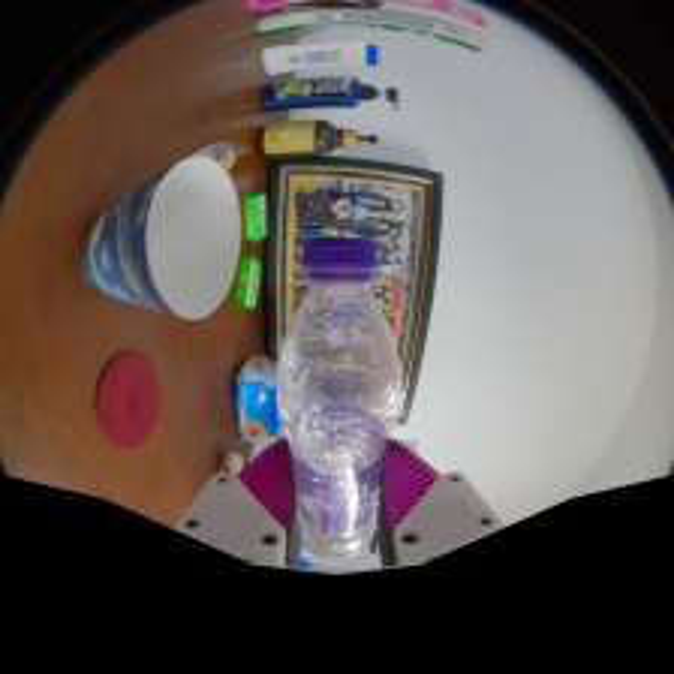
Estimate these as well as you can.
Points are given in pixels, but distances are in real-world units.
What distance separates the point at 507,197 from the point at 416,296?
~35.7 cm
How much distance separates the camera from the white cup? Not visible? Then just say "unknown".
~9.5 cm
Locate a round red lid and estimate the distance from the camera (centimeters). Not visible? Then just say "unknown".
133,398, 18.0 cm
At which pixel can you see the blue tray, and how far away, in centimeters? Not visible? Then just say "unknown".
unknown
